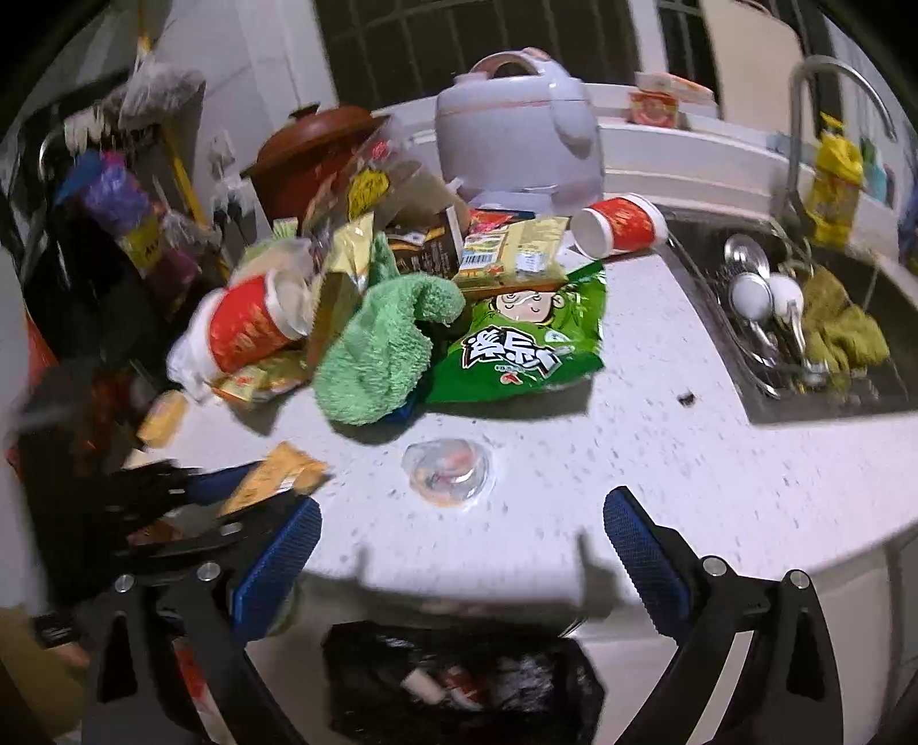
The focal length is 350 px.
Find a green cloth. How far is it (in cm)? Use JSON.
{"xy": [368, 373], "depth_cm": 17.4}
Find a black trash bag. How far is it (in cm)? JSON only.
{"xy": [508, 683], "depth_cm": 60.0}
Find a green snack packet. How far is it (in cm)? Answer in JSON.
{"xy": [527, 340], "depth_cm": 20.4}
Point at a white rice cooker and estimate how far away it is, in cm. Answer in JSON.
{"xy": [521, 133], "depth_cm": 27.9}
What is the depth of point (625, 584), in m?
0.13
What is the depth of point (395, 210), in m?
0.25
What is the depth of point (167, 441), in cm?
25.1
